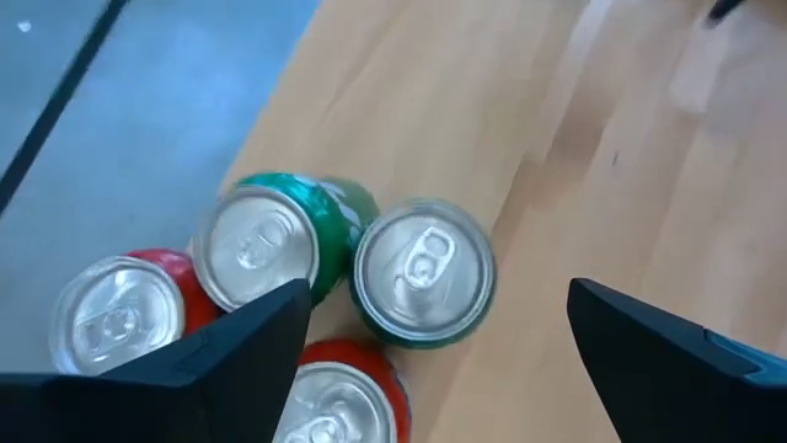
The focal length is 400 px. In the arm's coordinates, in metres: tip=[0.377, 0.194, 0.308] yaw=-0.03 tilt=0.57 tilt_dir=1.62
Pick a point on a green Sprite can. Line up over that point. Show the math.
Green Sprite can: pixel (424, 272)
Going straight down, the gripper lands at: (429, 301)
Offset right in the picture ≈ -0.002 m
Offset up in the picture ≈ 0.011 m
Picture right, in the arm's axes = (cos(yaw), sin(yaw)) = (cos(-0.03), sin(-0.03)) = (1.000, -0.030)
Picture up, in the arm's axes = (-sin(yaw), cos(yaw)) = (0.030, 1.000)
Move = offset right × picture right + offset up × picture up = -0.002 × (1.000, -0.030) + 0.011 × (0.030, 1.000) = (-0.002, 0.011) m
Goal = tip + move = (0.377, 0.194) + (-0.002, 0.011) = (0.375, 0.205) m
Length of the move = √((-0.002)² + 0.011²) = 0.011 m
Lined up to begin with (within 0.02 m)? 0.011 < 0.02, so yes
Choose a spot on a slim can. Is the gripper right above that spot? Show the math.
Slim can: pixel (129, 305)
Going straight down, the gripper lands at: (429, 301)
Offset right in the picture ≈ -0.125 m
Offset up in the picture ≈ -0.002 m
Picture right, in the arm's axes = (cos(yaw), sin(yaw)) = (cos(-0.03), sin(-0.03)) = (1.000, -0.030)
Picture up, in the arm's axes = (-sin(yaw), cos(yaw)) = (0.030, 1.000)
Move = offset right × picture right + offset up × picture up = -0.125 × (1.000, -0.030) + (-0.002) × (0.030, 1.000) = (-0.125, 0.002) m
Goal = tip + move = (0.377, 0.194) + (-0.125, 0.002) = (0.252, 0.196) m
Length of the move = √((-0.125)² + 0.002²) = 0.125 m
Lined up (within 0.02 m)? 0.125 ≥ 0.02, so no
